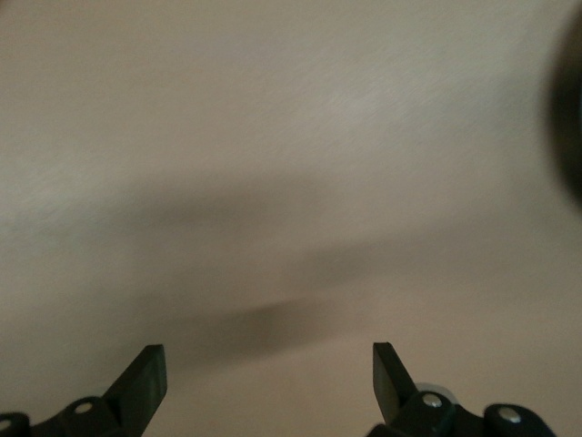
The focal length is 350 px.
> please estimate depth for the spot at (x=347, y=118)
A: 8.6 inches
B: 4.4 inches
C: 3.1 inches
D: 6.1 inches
A
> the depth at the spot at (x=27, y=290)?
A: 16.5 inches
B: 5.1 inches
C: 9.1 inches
C
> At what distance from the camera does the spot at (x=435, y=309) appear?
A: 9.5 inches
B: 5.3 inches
A
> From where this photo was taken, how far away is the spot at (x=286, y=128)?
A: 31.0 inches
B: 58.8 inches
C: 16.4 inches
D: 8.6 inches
D
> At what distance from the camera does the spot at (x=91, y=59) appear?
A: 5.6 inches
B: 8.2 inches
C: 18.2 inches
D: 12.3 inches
B
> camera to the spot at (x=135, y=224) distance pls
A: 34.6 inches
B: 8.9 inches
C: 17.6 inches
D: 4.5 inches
B
